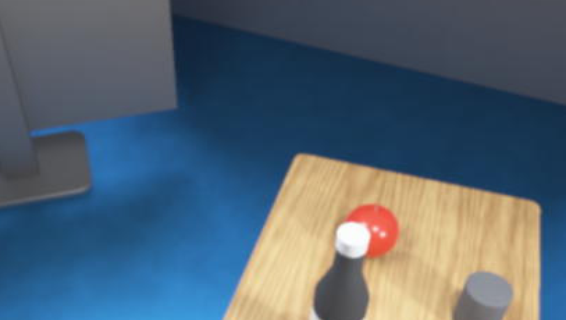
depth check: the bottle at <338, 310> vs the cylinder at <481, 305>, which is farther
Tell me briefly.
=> The cylinder, I'd say.
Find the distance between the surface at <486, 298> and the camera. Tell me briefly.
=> The camera is 0.783 m from the surface at <486, 298>.
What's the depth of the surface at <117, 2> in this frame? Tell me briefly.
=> 0.907 m from the camera.
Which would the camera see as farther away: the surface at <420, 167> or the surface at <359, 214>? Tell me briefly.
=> I'd go with the surface at <420, 167>.
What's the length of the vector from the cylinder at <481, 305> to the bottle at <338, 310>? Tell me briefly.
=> About 0.213 m apart.
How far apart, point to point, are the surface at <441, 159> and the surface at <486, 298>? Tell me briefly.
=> Straight line: 0.366 m.
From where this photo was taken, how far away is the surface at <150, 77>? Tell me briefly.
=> The surface at <150, 77> sits about 0.999 m away.
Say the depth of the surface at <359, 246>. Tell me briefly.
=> The surface at <359, 246> sits about 0.622 m away.
